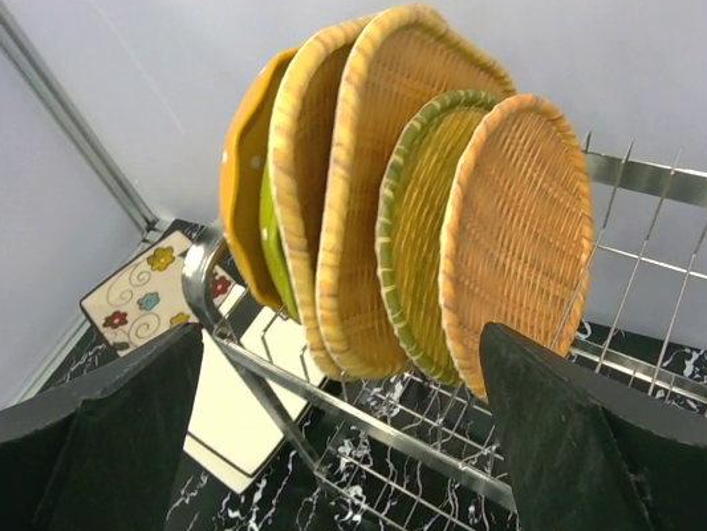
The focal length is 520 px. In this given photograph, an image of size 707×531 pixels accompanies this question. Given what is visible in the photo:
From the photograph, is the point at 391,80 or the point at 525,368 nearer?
the point at 525,368

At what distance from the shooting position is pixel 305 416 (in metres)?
0.685

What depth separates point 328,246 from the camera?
0.791 ft

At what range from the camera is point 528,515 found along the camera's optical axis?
111 mm

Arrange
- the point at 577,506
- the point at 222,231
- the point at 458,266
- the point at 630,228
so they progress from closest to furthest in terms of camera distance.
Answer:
the point at 577,506, the point at 458,266, the point at 222,231, the point at 630,228

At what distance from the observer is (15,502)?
2.52 inches

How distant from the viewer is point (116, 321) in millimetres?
819

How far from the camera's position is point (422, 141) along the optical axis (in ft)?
0.924

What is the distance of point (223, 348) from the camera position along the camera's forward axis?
349 mm

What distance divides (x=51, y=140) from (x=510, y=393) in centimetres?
89.0

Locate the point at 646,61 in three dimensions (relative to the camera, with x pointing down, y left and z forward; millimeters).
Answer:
(-158, -227, 401)

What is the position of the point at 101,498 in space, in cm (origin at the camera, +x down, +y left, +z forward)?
(3.9, 4.3, 8.6)

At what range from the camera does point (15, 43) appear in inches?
27.94

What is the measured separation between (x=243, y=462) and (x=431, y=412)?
0.798 feet

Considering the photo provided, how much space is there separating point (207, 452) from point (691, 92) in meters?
0.640

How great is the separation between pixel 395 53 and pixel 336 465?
522mm

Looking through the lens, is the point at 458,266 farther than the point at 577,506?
Yes

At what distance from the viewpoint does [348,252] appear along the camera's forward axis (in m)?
0.250

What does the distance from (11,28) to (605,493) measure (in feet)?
2.878

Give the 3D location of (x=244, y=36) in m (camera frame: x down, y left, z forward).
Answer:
(-0.244, 0.116, 0.550)

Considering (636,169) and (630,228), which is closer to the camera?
(636,169)

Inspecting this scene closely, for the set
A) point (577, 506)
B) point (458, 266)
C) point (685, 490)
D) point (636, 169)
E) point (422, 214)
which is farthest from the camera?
point (636, 169)

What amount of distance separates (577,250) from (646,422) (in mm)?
307
